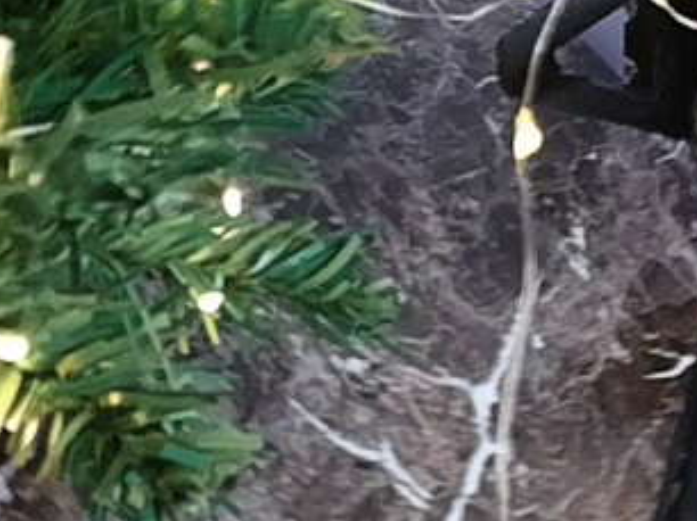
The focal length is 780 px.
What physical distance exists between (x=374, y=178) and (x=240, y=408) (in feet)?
0.53

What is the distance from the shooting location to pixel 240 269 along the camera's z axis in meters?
0.17

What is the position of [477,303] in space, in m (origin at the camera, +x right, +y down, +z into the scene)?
(0.065, 0.022, 0.392)

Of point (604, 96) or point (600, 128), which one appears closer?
point (604, 96)

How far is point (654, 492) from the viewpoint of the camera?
375mm

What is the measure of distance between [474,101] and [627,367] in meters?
0.20

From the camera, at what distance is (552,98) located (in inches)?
7.90

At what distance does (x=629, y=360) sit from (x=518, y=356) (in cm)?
8.8

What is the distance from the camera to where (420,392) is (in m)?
0.34

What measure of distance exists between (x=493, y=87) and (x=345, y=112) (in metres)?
0.14

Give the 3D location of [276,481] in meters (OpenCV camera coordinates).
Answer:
(-0.028, 0.082, 0.284)

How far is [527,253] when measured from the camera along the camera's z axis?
0.44 metres

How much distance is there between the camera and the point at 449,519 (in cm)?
31.0

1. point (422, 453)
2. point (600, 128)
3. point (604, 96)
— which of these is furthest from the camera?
point (600, 128)

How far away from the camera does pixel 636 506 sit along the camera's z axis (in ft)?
1.19

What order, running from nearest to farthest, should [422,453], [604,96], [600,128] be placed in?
[604,96] < [422,453] < [600,128]

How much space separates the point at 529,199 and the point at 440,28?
151 mm

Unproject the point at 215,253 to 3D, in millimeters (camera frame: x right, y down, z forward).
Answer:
(-28, -1, 164)

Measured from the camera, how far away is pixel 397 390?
336 millimetres

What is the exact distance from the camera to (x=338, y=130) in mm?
415

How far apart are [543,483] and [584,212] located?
8.25 inches

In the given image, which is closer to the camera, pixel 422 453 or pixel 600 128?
pixel 422 453
